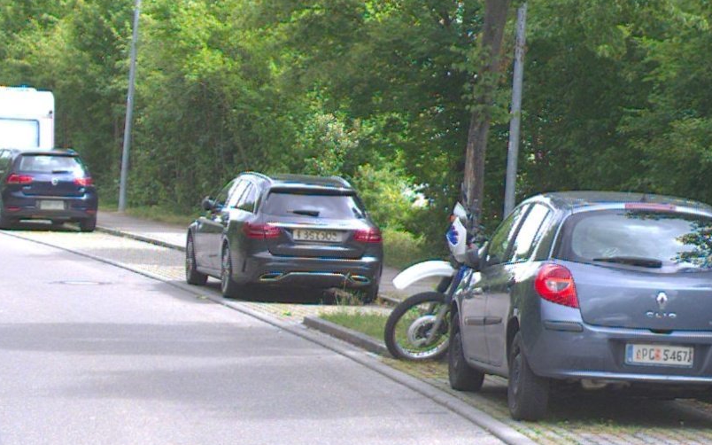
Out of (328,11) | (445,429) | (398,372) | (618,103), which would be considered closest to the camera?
(445,429)

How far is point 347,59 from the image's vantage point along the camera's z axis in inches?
1771

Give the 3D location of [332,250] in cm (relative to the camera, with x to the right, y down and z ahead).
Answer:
(-26, 32, 3439)

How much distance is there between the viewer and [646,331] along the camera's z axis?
19.0m

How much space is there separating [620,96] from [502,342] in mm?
18355

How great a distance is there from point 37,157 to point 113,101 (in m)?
14.6

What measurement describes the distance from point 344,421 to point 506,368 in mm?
2211

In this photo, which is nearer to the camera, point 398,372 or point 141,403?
point 141,403

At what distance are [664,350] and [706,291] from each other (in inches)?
17.8

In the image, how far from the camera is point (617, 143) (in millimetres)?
39485

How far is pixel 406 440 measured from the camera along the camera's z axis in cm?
1832

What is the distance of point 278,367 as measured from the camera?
24436 millimetres

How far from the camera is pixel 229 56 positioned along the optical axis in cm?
5471

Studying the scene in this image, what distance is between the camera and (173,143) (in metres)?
63.0

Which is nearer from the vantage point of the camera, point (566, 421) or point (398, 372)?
point (566, 421)

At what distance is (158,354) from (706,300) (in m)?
7.55

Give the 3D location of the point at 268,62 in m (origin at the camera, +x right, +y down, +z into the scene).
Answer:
(-1.62, -2.93, 56.31)

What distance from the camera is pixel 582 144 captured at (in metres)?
42.5

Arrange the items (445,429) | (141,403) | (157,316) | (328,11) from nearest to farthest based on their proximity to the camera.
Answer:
(445,429), (141,403), (157,316), (328,11)

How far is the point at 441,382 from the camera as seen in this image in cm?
2247

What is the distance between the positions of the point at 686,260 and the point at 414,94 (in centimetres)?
2590

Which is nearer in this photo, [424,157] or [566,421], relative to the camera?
[566,421]

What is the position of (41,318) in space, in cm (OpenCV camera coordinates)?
(-314, 95, 3039)
